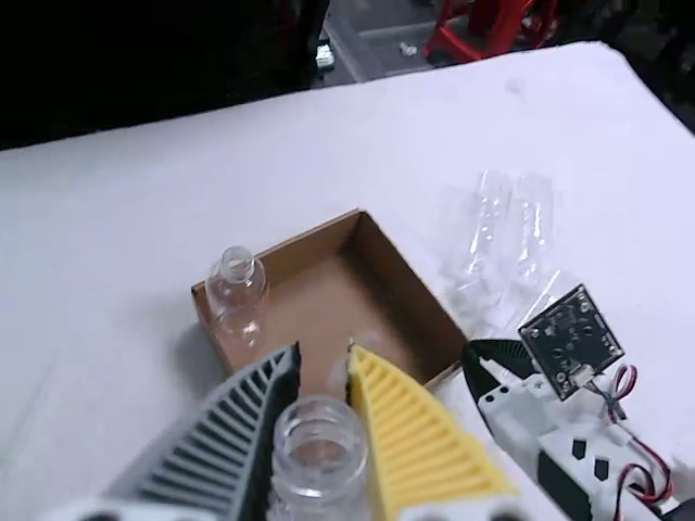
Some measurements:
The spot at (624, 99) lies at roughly 64.4 centimetres from the camera.
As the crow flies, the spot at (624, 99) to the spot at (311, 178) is 44.3 centimetres.
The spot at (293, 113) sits 55.0 centimetres from the camera.
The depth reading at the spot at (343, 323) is 41.6 centimetres.
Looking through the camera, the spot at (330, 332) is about 41.0 centimetres away.
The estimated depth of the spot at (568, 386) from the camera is 27.7 centimetres.
